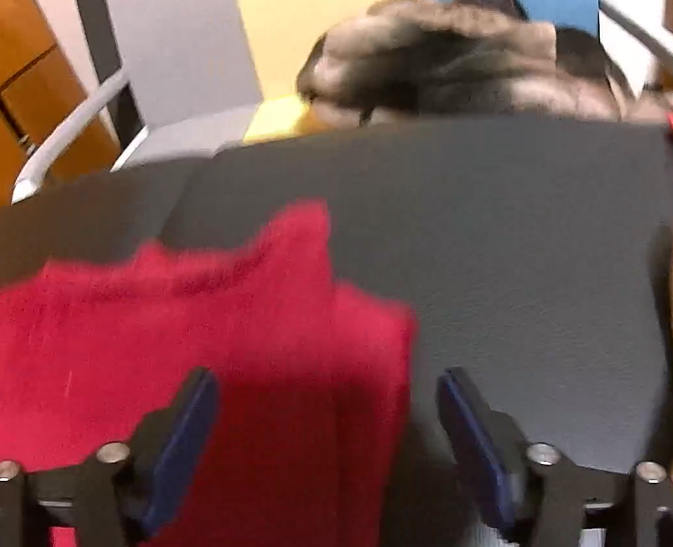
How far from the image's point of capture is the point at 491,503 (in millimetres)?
69

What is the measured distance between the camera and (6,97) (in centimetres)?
90.3

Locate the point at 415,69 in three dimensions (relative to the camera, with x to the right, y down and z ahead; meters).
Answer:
(0.106, -0.269, 0.473)

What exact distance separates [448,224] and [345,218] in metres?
0.070

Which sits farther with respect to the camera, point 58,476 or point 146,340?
point 146,340

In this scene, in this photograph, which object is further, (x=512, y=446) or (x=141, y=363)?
(x=141, y=363)

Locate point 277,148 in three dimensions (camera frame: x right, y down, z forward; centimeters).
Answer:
(-5.4, -11.5, 35.3)

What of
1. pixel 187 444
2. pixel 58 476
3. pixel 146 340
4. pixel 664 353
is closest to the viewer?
pixel 58 476

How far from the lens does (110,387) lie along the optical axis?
19.4cm

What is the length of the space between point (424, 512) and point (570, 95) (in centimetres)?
46.0

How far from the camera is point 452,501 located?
0.151 meters

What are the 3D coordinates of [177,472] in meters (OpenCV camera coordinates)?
(-0.035, 0.045, 0.076)

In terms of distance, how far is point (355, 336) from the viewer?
0.644ft

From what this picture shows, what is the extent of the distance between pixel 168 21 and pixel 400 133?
0.811 meters

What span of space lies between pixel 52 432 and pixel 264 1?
0.856 meters

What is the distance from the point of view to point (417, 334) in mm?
208

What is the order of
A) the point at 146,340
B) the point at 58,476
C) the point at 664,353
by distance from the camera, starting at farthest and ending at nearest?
1. the point at 146,340
2. the point at 664,353
3. the point at 58,476

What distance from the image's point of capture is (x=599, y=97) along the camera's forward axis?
391 mm

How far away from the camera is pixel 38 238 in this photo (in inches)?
15.27

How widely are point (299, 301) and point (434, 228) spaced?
3.95 inches

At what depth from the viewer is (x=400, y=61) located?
49.3 cm

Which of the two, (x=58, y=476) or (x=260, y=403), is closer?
(x=58, y=476)

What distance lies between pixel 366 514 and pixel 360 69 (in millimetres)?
544
